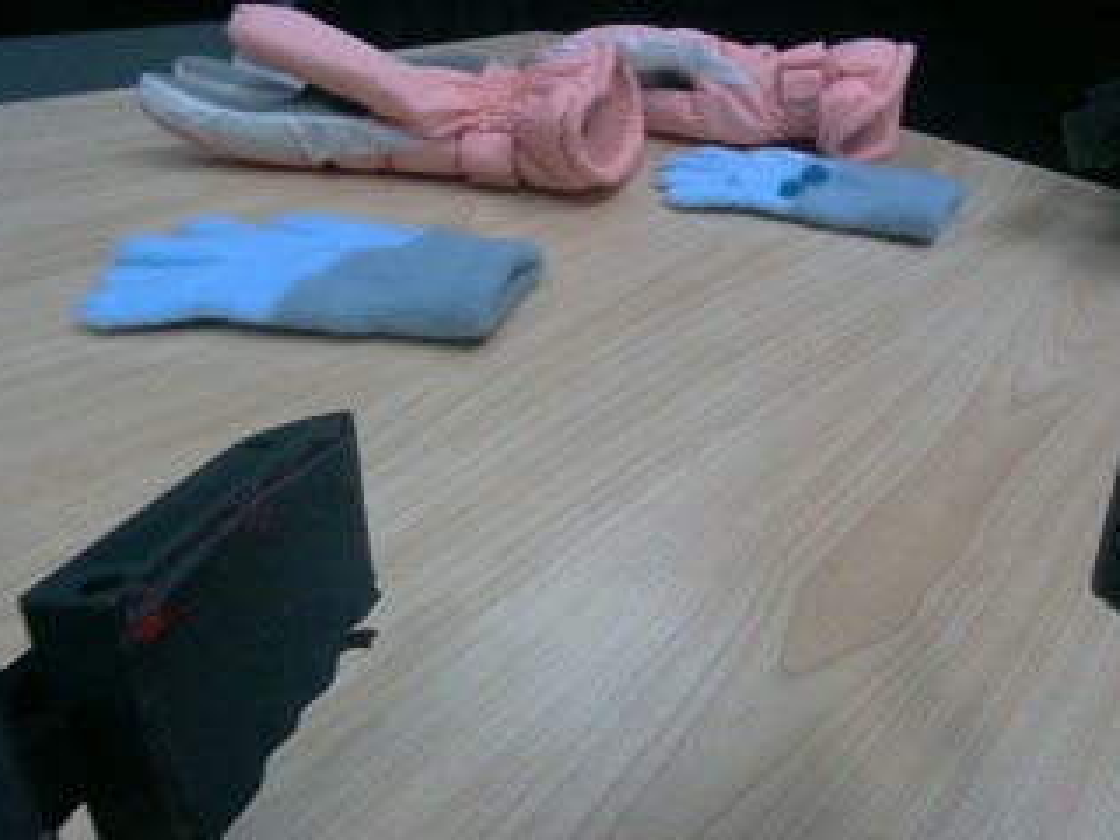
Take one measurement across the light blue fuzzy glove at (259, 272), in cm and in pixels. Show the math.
True span ≈ 13.7 cm
Endpoints: (111, 268), (534, 281)
Span in pixels = √((534 − 111)² + (281 − 268)²) = 423 px
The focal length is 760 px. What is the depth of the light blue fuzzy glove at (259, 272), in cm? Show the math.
Distance = focal length × true span ÷ span in pixels = 760 × 13.7 ÷ 423 = 24.6 cm
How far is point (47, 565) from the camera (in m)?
0.16
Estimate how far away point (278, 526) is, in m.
0.07
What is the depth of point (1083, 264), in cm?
32.2
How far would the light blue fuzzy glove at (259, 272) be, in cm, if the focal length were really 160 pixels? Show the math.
Distance = focal length × true span ÷ span in pixels = 160 × 13.7 ÷ 423 = 5.2 cm
